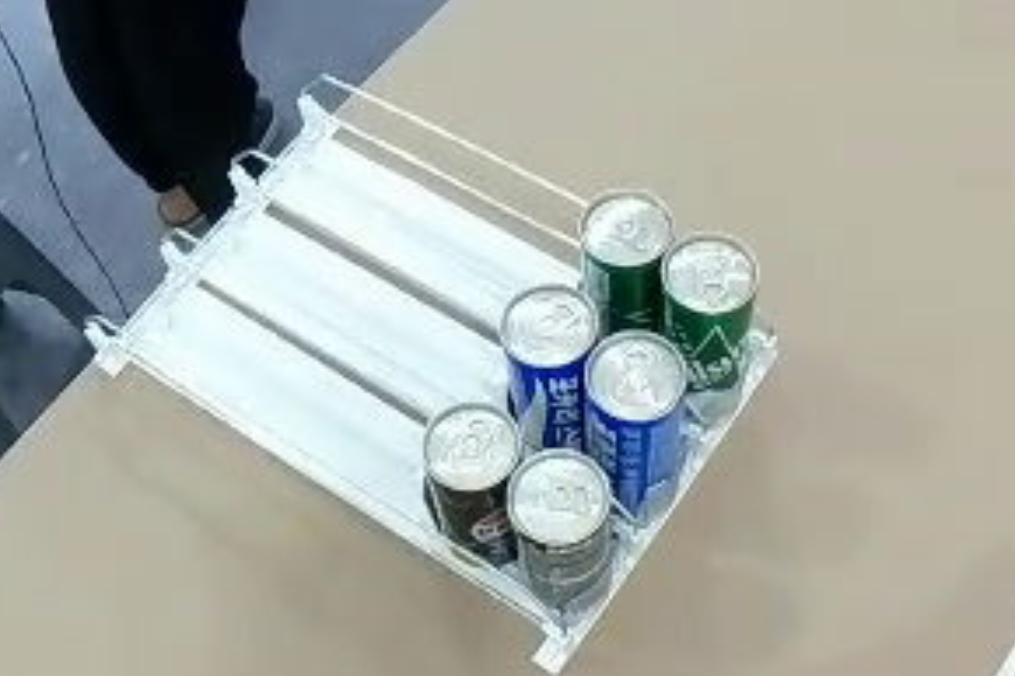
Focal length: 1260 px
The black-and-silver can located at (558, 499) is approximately two inches in width.
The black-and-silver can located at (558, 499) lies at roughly twenty-five inches from the camera.
